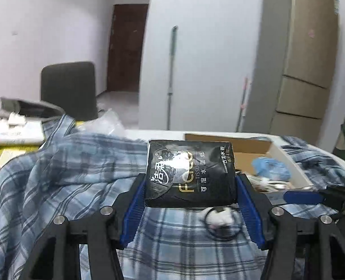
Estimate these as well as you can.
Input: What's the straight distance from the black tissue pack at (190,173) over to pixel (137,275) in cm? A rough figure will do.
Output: 13 centimeters.
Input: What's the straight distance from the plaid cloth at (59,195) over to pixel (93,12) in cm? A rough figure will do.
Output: 339 centimeters.
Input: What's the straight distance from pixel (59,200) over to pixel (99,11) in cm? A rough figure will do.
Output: 361 centimeters.
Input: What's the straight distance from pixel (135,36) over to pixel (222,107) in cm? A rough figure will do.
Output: 305 centimeters.
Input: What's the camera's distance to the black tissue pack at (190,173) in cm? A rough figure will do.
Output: 11 centimeters.
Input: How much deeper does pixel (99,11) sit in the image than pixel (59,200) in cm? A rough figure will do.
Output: 223 centimeters.
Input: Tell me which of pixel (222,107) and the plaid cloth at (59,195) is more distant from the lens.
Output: Pixel (222,107).
